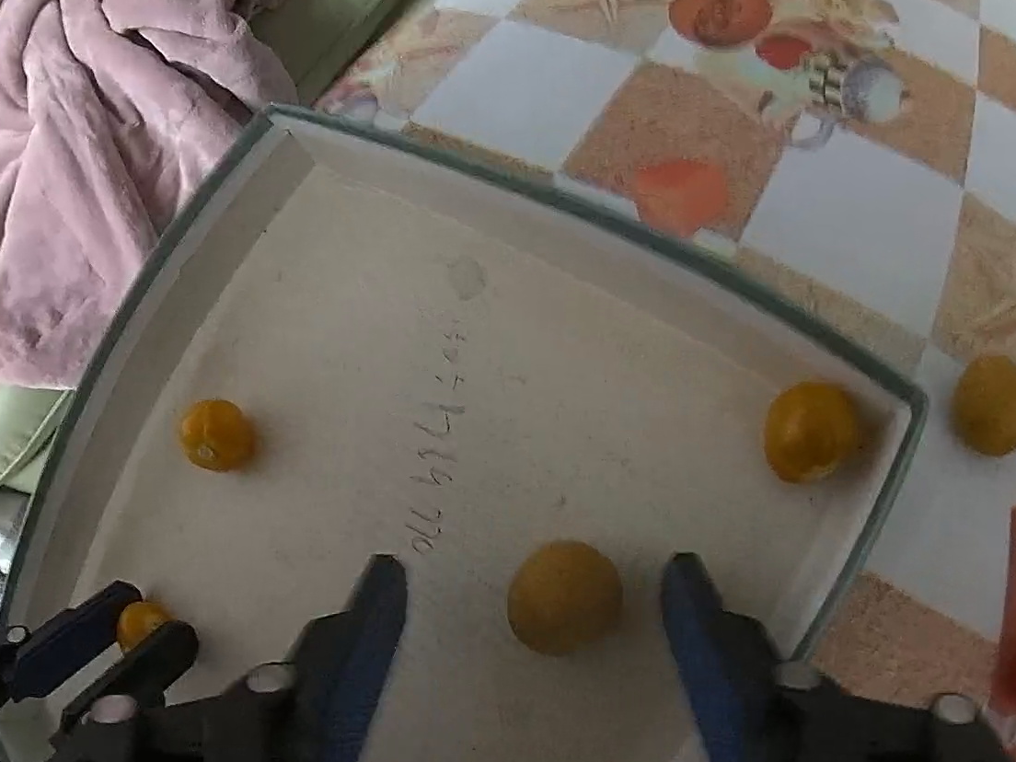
Scanning this photo from top to bottom, which of the olive-yellow round fruit @ (569, 587) or the yellowish fruit @ (993, 409) do you reach last?
=> the olive-yellow round fruit
To set a block down between the yellowish fruit @ (993, 409) and the olive-yellow round fruit @ (569, 587) in the image, which side of the yellowish fruit @ (993, 409) should it go on, right or left?
=> left
Which half of the picture (right or left) would you mask so that the yellowish fruit @ (993, 409) stays visible?
=> left
